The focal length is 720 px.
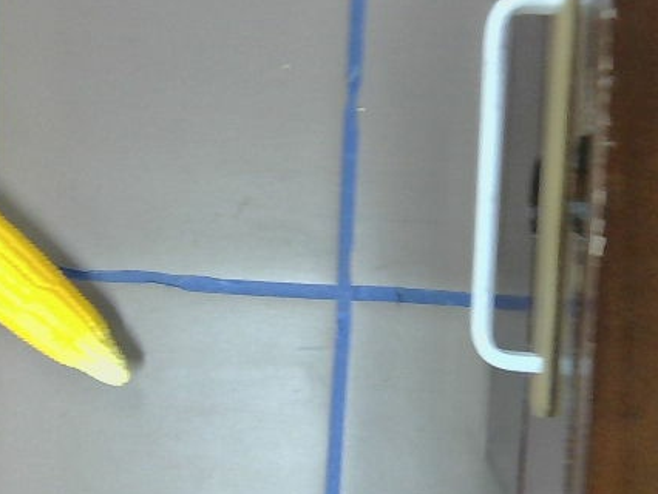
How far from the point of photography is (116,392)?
1.607 feet

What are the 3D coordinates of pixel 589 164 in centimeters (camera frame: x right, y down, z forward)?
(9.6, -3.1, 26.3)

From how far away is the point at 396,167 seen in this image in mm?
474

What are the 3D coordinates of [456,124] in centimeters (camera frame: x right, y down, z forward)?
(8.3, -8.0, 47.1)

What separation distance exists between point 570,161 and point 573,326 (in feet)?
0.214

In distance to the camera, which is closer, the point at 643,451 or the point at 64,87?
the point at 643,451

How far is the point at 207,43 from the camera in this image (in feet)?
1.576

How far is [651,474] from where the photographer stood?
0.259 metres

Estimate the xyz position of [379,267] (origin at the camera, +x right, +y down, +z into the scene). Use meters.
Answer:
(0.033, 0.014, 0.476)

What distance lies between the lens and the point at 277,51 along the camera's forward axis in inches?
18.80

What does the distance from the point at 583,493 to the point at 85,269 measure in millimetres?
354

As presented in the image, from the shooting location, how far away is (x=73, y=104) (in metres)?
0.487

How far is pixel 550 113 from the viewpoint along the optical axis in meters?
0.303

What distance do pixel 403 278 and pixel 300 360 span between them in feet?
0.292

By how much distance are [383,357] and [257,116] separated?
0.180m

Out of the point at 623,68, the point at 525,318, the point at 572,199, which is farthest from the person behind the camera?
the point at 525,318

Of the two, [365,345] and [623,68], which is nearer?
[623,68]

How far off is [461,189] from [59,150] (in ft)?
0.874

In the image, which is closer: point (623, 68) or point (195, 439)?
point (623, 68)

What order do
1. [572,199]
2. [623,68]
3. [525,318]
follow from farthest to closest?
[525,318] → [572,199] → [623,68]

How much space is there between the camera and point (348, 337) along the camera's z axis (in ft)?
1.568

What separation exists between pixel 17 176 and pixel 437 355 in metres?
0.304

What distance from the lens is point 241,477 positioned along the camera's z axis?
48.5cm
